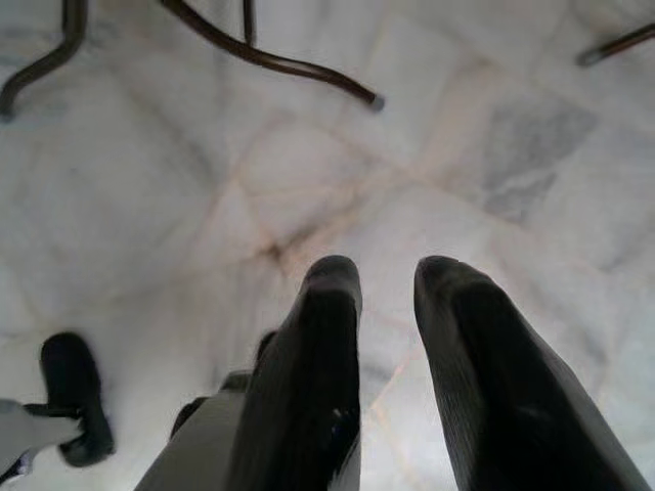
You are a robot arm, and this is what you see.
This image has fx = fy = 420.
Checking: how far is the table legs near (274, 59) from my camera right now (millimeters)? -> 578 mm.
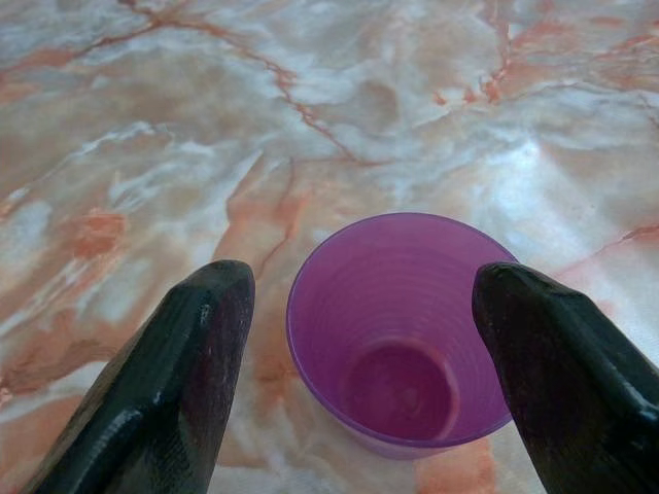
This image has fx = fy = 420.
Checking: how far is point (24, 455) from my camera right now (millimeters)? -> 186 mm.
